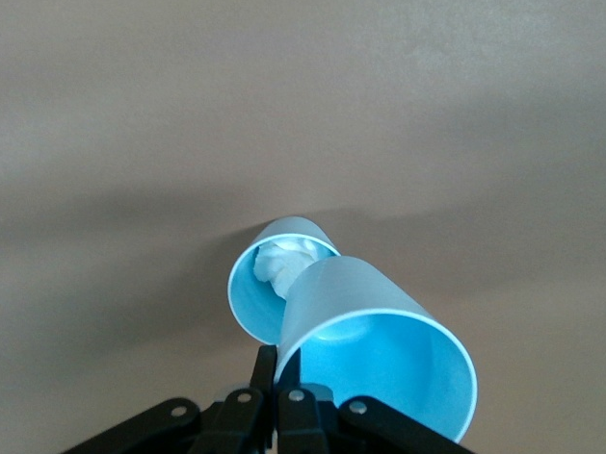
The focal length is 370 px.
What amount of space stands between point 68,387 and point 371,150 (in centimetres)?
33.5

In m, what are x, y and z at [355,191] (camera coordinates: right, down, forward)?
(0.040, -0.027, 0.286)

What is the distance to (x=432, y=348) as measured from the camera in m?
0.159

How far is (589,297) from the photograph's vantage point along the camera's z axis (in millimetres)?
312

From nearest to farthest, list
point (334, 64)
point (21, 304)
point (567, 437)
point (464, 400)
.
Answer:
1. point (464, 400)
2. point (334, 64)
3. point (21, 304)
4. point (567, 437)

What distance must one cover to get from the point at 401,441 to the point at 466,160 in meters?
0.236

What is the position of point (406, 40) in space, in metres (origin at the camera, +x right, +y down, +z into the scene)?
(0.071, -0.129, 0.257)

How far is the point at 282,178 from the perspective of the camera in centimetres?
28.3

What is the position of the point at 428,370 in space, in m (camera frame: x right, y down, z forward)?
(0.054, 0.062, 0.158)

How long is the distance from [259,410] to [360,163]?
20.5 cm

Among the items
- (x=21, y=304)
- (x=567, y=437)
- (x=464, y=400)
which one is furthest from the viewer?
(x=567, y=437)

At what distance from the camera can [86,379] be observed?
331mm

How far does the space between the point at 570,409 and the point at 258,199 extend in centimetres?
34.7

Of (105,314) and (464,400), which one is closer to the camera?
(464,400)

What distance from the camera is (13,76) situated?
10.28 inches

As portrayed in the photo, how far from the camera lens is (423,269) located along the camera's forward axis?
30.4 centimetres

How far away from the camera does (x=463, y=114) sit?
0.271 metres

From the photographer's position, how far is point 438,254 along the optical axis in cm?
30.0

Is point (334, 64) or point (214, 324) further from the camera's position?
point (214, 324)

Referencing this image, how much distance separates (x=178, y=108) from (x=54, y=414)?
0.302 metres

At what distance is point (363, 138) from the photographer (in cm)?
27.5

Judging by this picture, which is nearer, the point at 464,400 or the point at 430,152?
the point at 464,400

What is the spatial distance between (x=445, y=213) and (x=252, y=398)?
0.743 feet
